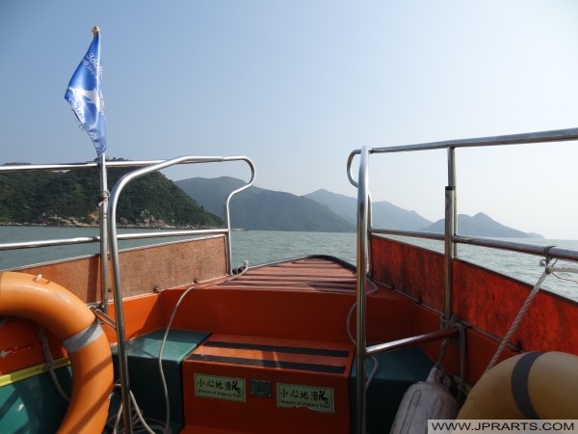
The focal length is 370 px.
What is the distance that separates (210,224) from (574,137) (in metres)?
23.5

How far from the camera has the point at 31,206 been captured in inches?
856

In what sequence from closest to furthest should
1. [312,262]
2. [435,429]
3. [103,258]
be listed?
[435,429] < [103,258] < [312,262]

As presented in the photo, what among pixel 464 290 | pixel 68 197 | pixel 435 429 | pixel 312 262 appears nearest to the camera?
pixel 435 429

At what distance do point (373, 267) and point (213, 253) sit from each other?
1181 mm

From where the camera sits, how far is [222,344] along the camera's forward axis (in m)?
2.02

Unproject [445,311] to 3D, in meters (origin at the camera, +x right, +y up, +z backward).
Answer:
(0.70, -0.42, -1.68)

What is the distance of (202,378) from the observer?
1759mm

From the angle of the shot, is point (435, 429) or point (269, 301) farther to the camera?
point (269, 301)

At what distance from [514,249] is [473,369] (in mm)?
603

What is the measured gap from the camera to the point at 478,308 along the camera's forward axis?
1.51m

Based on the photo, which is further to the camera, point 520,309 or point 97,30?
point 97,30

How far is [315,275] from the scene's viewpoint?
9.61ft

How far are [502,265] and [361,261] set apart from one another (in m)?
7.37

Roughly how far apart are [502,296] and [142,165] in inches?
77.4

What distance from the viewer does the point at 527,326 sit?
49.6 inches

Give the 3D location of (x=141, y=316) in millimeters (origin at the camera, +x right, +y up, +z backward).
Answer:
(-874, -589, -2207)

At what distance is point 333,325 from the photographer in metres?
2.07

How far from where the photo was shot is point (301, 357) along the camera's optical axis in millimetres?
1831

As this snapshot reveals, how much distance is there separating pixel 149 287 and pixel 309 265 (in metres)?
1.72

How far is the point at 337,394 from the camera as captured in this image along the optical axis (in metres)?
1.60

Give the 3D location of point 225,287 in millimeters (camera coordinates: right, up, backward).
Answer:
(-386, -433, -2285)

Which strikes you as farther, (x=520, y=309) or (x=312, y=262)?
(x=312, y=262)
